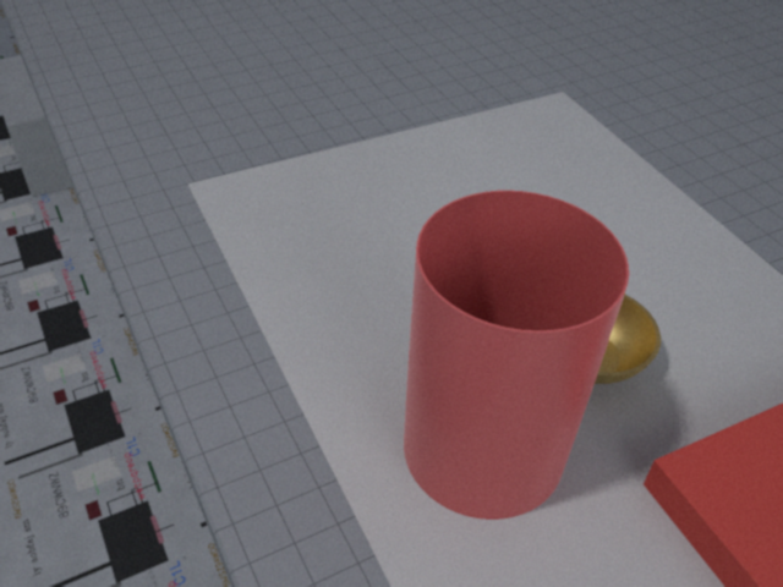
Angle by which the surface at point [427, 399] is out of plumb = 0 deg
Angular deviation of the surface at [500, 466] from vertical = 1 deg
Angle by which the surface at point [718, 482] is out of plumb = 90 deg
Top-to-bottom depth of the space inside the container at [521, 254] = 6.1 inches
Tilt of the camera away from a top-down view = 46 deg
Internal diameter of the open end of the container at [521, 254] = 3.9 inches
